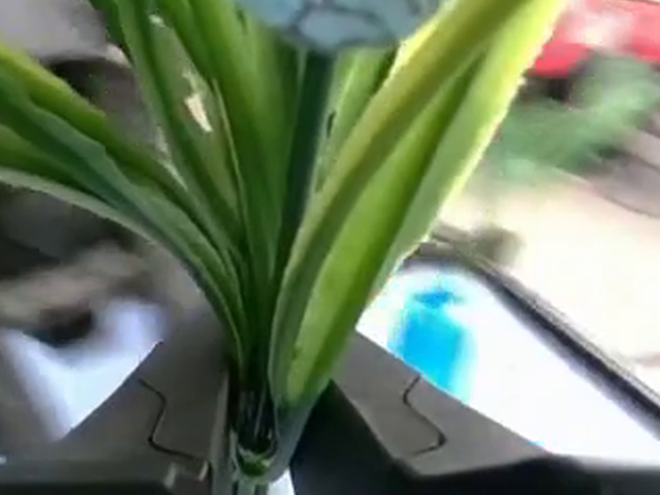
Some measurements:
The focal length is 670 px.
Operator: how about the surface at (487, 483), is it farther than 11 centimetres from the camera
Return a boolean.
Robot: false
Operator: What's the spatial distance between the surface at (7, 359) and the surface at (601, 187) in cm?
Robot: 355.4
Operator: checking depth order, the surface at (261, 288) or the surface at (559, 353) nearer the camera?
Robot: surface at (261, 288)
Operator: camera to the surface at (7, 359) distance pls
Measure in cm.
Robot: 16.0
Operator: So is the surface at (601, 187) further from the camera than 700 centimetres, would you say? Return a boolean.
Robot: false
Operator: Which of the surface at (358, 450) and the surface at (96, 257) is the camera farther from?
Robot: surface at (96, 257)
